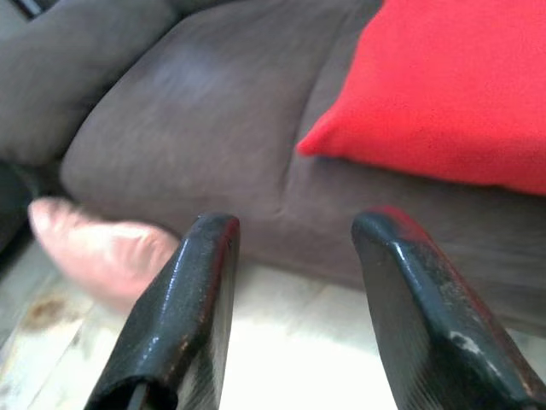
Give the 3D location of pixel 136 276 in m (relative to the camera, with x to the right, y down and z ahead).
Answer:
(-0.260, 0.134, 0.646)

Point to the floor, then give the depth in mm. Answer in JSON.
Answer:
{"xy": [281, 342], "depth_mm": 744}

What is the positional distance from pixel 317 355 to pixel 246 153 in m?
0.458

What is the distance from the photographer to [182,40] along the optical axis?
745 mm

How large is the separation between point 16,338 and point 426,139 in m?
1.289

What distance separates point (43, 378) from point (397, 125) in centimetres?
110.8

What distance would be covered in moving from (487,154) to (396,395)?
0.777 feet

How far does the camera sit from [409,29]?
1.011 ft

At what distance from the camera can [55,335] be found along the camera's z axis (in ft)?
3.296

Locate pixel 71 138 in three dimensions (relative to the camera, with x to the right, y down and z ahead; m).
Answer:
(-0.405, -0.132, 0.683)

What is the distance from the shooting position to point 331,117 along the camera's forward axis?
0.338 metres

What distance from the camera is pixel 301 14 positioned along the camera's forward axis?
60.4cm

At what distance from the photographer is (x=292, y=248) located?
482 mm

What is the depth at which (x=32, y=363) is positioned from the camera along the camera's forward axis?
0.974 m

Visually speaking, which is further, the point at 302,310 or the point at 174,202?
the point at 302,310

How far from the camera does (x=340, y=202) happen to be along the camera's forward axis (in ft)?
1.309

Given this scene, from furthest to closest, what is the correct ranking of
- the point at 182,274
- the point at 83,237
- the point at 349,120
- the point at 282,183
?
the point at 83,237
the point at 282,183
the point at 349,120
the point at 182,274

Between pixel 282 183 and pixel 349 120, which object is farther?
pixel 282 183
